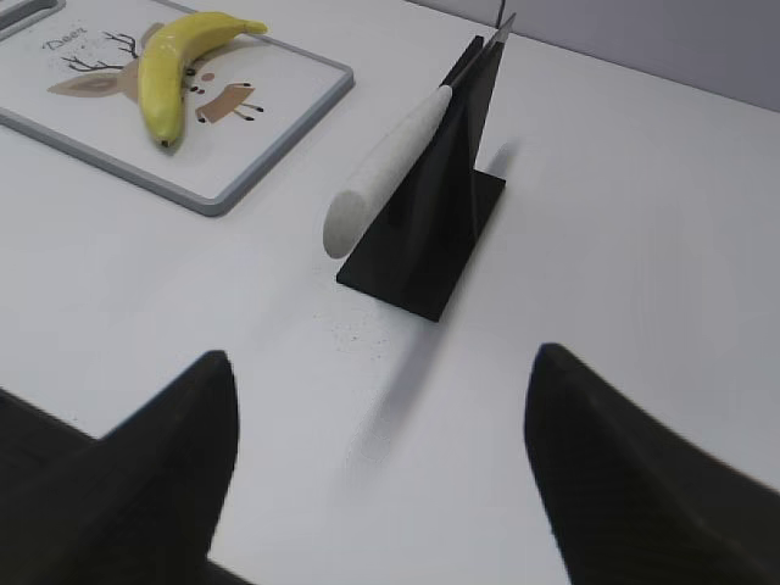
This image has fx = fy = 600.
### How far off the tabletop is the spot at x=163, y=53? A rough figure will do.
Its height is 4 cm.

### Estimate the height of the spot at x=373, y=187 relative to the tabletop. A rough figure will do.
It's 15 cm up.

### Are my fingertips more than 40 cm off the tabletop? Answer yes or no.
no

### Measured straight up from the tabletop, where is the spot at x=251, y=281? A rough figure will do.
Its height is 0 cm.

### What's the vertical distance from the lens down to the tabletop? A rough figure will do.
The camera is at 34 cm.

